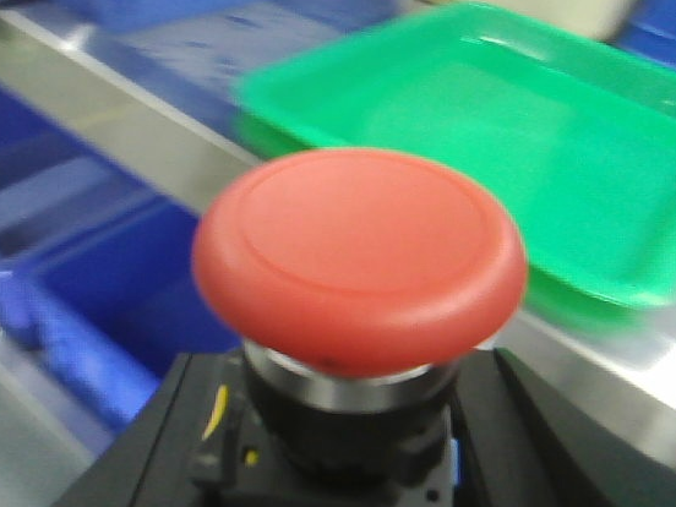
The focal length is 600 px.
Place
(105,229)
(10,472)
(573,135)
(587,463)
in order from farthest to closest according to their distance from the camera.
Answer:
(10,472), (105,229), (573,135), (587,463)

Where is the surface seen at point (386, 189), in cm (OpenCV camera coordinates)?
(0.7, -1.0, 8.9)

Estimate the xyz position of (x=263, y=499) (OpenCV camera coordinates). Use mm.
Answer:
(-10, 34, 85)

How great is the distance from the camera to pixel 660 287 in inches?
9.94

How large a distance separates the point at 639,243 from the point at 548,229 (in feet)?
0.16

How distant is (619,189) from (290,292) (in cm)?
35.3

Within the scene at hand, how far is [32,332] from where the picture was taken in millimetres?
807

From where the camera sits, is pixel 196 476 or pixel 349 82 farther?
pixel 349 82

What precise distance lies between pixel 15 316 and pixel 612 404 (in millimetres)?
764

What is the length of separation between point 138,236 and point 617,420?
2.310ft

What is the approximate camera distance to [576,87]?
1.593 feet

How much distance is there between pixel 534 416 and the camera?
0.10 metres

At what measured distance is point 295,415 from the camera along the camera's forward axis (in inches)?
3.20

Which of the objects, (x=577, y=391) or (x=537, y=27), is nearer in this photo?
(x=577, y=391)

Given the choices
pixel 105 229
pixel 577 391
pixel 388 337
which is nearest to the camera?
pixel 388 337

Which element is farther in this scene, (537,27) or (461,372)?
(537,27)

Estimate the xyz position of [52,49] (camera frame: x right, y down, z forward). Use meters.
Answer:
(-0.184, -0.131, 0.389)

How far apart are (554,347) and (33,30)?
1.235ft

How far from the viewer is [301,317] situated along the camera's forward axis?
0.07 metres

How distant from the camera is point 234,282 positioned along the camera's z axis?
0.244 feet

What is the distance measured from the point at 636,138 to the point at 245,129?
0.919 feet

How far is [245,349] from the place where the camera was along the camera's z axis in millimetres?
86

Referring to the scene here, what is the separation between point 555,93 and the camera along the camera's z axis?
47.2cm
